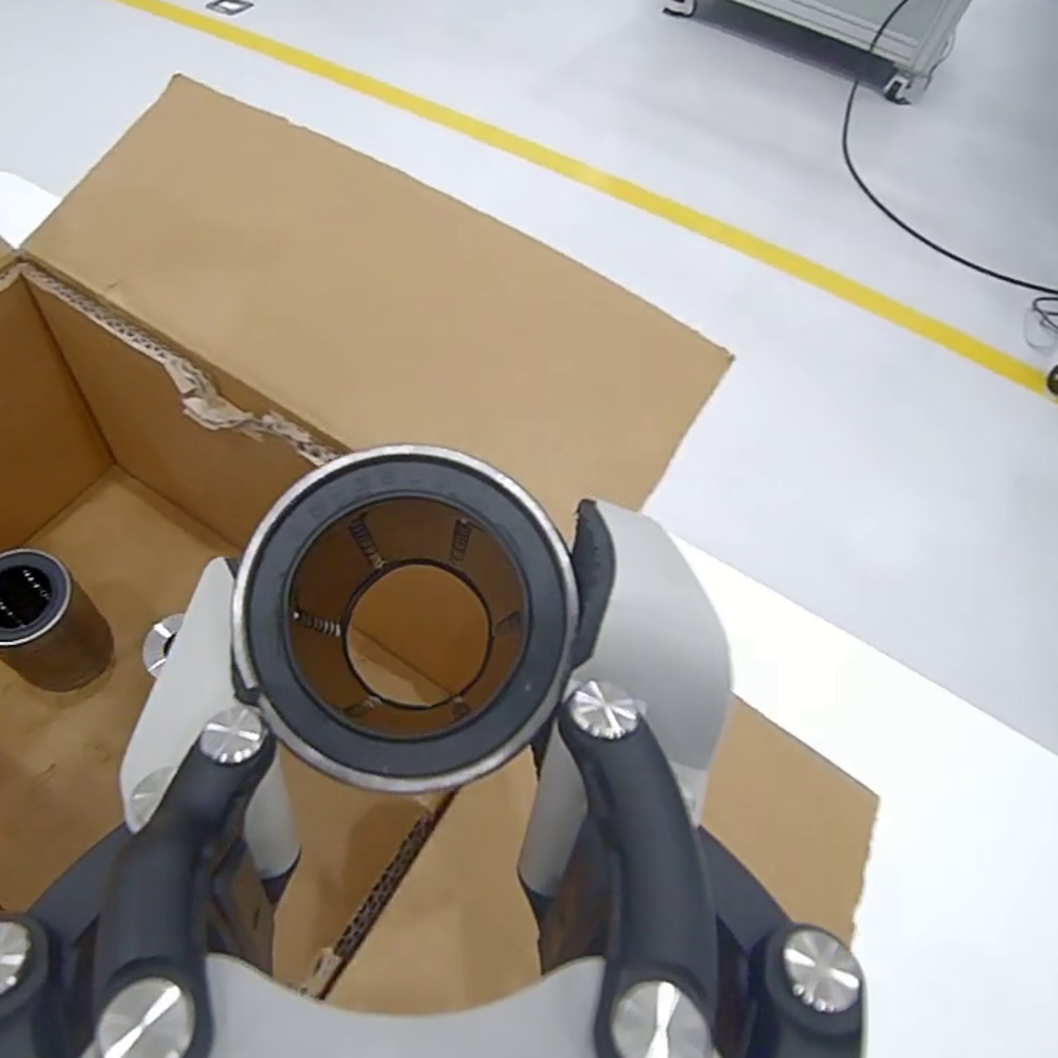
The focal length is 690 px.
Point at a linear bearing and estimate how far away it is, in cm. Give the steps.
Pixel: (315, 709)
Edges: (403, 446), (403, 794)
Apparent size = 794 - 446 = 348 px
Real size: about 4.9 cm
Depth = focal length * real size / apparent size = 690 * 4.9 / 348 = 9.7 cm
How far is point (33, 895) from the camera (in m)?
0.32
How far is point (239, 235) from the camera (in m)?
0.30
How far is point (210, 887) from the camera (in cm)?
7.6
